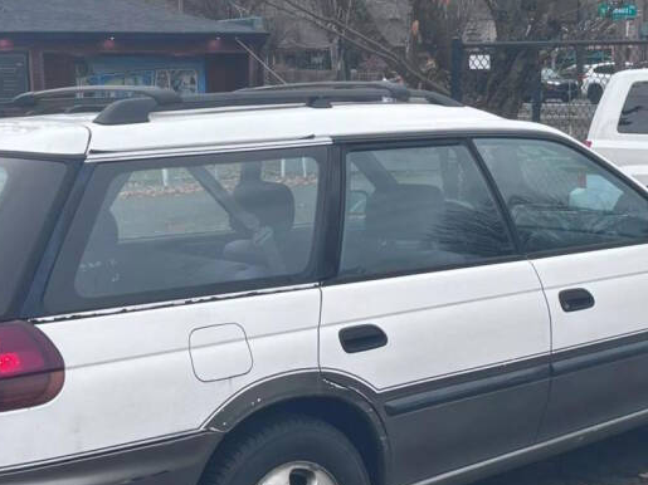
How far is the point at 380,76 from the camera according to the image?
14019mm

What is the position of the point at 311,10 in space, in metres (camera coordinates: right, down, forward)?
(-0.11, -1.91, 10.67)

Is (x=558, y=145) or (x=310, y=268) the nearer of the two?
(x=310, y=268)

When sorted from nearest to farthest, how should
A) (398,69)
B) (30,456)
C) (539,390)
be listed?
(30,456), (539,390), (398,69)

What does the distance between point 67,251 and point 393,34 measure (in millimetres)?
11175

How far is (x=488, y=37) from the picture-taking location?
51.6ft

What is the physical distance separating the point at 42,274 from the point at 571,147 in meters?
2.67

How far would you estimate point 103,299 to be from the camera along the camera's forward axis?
3696 millimetres

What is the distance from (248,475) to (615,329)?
1.96m

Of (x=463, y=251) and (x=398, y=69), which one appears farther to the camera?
(x=398, y=69)

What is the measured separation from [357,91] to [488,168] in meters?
0.62

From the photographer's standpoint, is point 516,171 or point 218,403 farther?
point 516,171

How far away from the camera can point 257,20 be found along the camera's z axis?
32.5 metres

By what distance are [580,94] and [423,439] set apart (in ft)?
35.9

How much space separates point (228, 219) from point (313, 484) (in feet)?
3.00

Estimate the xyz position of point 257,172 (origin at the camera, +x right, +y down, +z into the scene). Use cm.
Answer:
(-23, -23, 432)

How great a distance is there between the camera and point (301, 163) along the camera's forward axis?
4404 millimetres

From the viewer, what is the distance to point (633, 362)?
5299 mm

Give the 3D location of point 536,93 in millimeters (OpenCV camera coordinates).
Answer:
(2028, -1418, 12373)

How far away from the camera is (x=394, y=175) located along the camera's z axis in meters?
4.65

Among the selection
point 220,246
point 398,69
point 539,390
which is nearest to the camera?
point 220,246

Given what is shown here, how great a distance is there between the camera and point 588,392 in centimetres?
511

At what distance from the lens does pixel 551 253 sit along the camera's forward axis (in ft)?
16.7
